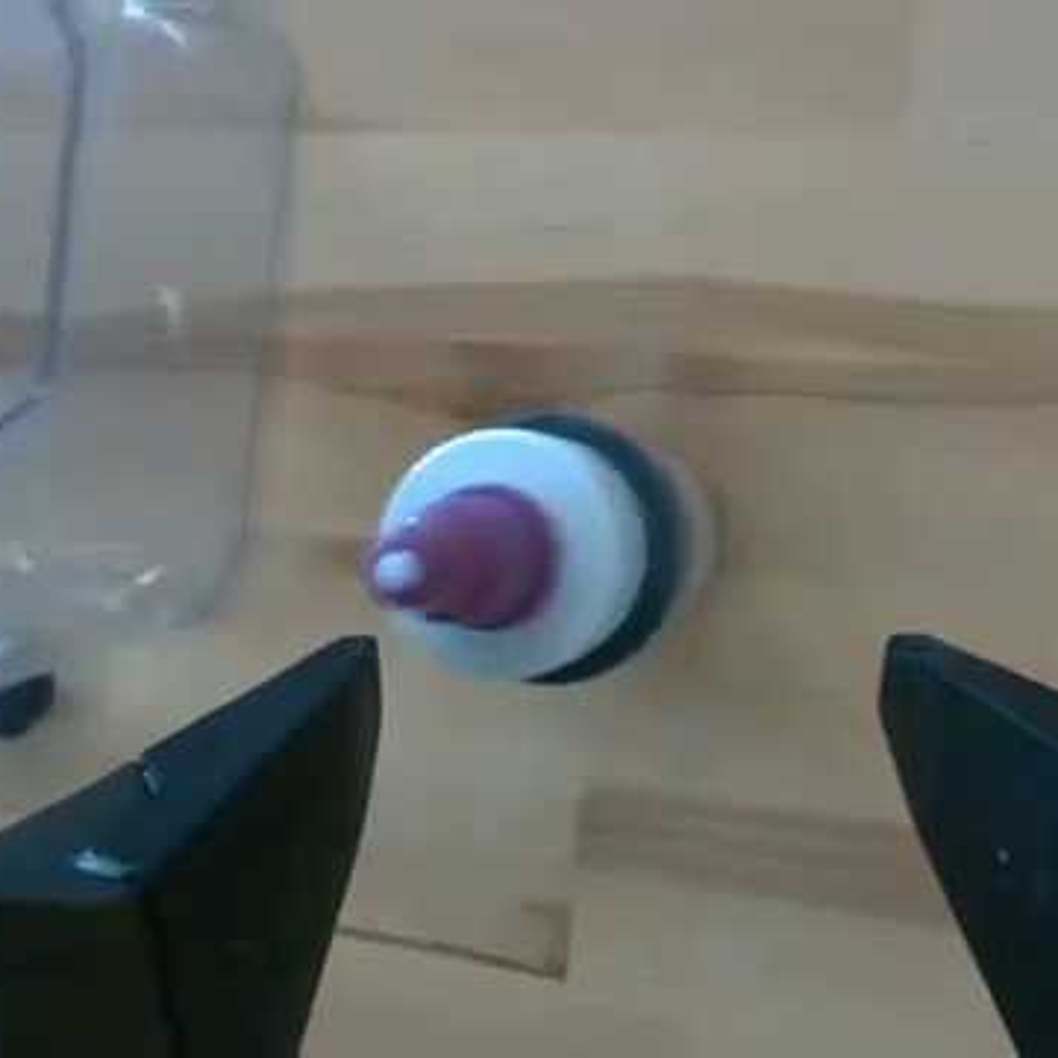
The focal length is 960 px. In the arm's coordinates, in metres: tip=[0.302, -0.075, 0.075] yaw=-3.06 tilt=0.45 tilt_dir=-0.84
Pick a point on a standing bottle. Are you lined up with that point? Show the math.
Standing bottle: at (524, 551)
Spot straight below the gripper: (740, 619)
Offset right in the image ≈ -0.021 m
Offset up in the image ≈ 0.016 m
Image right, in the arm's axes = (cos(yaw), sin(yaw)) = (cos(-3.06), sin(-3.06)) = (-0.997, -0.082)
Image up, in the arm's axes = (-sin(yaw), cos(yaw)) = (0.082, -0.997)
Move = offset right × image right + offset up × image up = -0.021 × (-0.997, -0.082) + 0.016 × (0.082, -0.997) = (0.022, -0.014) m
Goal = tip + move = (0.302, -0.075) + (0.022, -0.014) = (0.324, -0.089) m
Length of the move = √(0.022² + (-0.014)²) = 0.026 m
Lined up (within 0.02 m)? 0.026 ≥ 0.02, so no
